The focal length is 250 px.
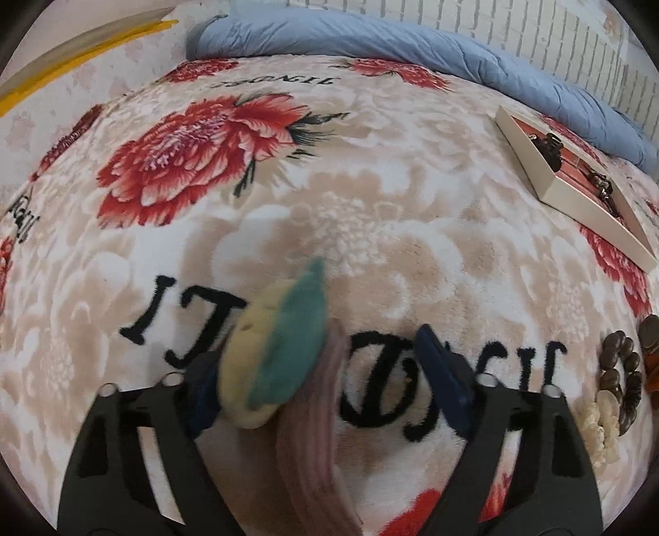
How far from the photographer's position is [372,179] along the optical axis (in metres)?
0.183

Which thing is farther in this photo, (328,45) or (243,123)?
(328,45)

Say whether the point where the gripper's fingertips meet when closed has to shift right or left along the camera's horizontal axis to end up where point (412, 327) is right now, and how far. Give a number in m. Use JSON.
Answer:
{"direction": "right", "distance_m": 0.042}

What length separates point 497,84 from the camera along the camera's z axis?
0.499 meters

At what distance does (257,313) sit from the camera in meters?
0.089

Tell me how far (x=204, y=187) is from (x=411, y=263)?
16.0cm

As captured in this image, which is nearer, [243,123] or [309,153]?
[309,153]

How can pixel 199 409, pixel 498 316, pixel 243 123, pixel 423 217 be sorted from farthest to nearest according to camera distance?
pixel 243 123 > pixel 423 217 > pixel 498 316 > pixel 199 409

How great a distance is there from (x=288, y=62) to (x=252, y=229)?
1.891 feet

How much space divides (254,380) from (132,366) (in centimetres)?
8.3

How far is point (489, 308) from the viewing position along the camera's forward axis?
0.126 meters

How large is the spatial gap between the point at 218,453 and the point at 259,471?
0.020 meters

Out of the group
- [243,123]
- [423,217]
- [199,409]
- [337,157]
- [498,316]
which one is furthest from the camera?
[243,123]

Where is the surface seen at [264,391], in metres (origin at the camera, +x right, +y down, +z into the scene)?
(-0.022, 0.044, 0.077)

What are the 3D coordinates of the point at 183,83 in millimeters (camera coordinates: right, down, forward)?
(-353, -430, 423)

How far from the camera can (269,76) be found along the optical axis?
38.1cm

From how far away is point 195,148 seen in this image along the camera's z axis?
21.1cm

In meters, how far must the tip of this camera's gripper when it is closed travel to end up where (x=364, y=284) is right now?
0.030

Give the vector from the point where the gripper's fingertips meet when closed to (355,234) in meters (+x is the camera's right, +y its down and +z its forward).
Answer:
(0.016, -0.051, 0.021)

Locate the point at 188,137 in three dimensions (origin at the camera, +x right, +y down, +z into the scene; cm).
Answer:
(-15.8, -14.0, 22.7)

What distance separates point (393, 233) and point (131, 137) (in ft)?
1.289

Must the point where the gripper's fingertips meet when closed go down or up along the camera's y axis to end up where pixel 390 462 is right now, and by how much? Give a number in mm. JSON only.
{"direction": "down", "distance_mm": 52}

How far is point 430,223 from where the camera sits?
161 mm

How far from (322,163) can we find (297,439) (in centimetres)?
18.4

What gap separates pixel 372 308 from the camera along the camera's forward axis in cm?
12.7

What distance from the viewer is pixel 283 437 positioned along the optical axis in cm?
7.9

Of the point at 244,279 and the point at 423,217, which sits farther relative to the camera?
the point at 423,217
